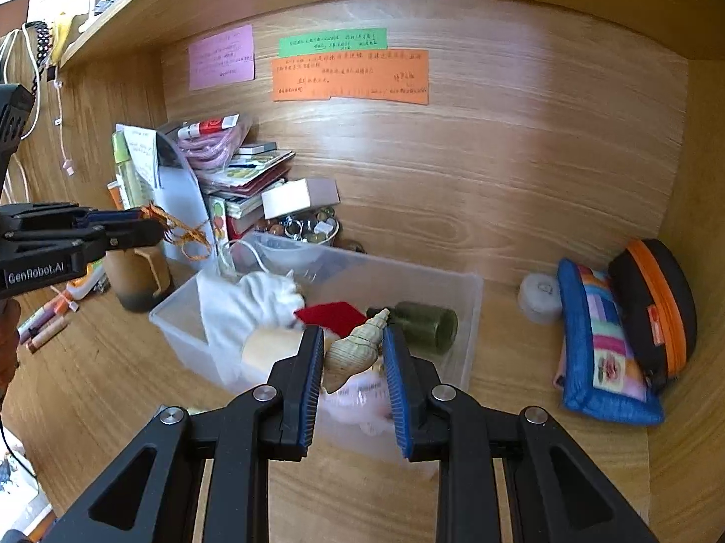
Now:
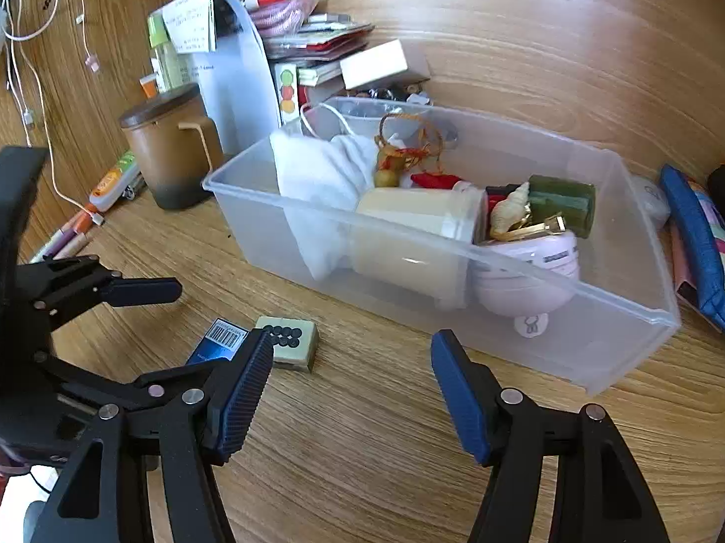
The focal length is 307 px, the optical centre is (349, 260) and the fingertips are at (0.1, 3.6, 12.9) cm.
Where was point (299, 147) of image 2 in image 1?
[215, 290]
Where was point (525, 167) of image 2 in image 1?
[400, 292]
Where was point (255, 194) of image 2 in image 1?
[182, 334]
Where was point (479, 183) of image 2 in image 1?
[361, 306]
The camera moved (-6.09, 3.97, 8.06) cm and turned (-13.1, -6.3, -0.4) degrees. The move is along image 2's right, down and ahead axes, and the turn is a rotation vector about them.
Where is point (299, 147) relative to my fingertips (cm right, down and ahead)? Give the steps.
In image 1: (215, 290)
Lens distortion: too large to triangulate
Depth by eye ≈ 19.3 cm
Right of the camera ≈ -3.3 cm
Down from the camera ≈ -7.5 cm
From the fingertips = (right, down, depth) - fingertips = (-3.3, -7.5, 19.3) - (0.1, 3.6, 12.9) = (-3.4, -11.1, 6.4) cm
Is that point where the fingertips would close? no
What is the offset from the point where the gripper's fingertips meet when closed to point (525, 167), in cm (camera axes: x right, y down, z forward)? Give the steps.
In image 1: (400, 292)
Lens distortion: too large to triangulate
Depth by eye ≈ 21.1 cm
Right of the camera ≈ 14.3 cm
Down from the camera ≈ -7.5 cm
From the fingertips = (right, down, depth) - fingertips = (14.3, -7.5, 21.1) - (0.1, 3.6, 12.9) = (14.2, -11.1, 8.2) cm
Is that point where the fingertips would close? no
